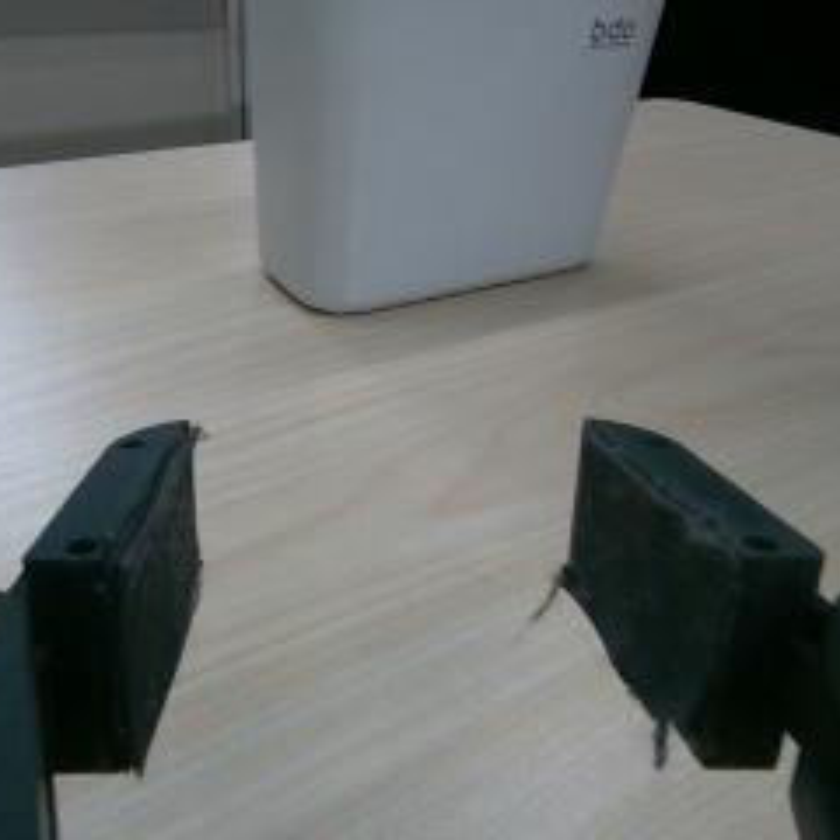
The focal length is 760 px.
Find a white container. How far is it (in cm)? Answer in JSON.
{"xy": [446, 106], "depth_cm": 24.5}
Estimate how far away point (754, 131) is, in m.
0.547
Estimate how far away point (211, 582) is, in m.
0.169
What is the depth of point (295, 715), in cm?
14.2
